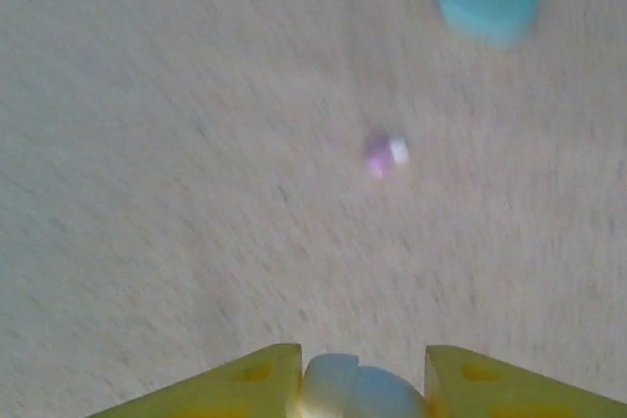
toward the white earbud at x=362, y=415, the camera-relative depth direction for the purple earbud at x=384, y=153: closer
Horizontally, the purple earbud at x=384, y=153 falls on this side of the gripper in the photo: right
Toward the purple earbud at x=384, y=153, the white earbud at x=362, y=415 must move in the image in this vertical direction: up.
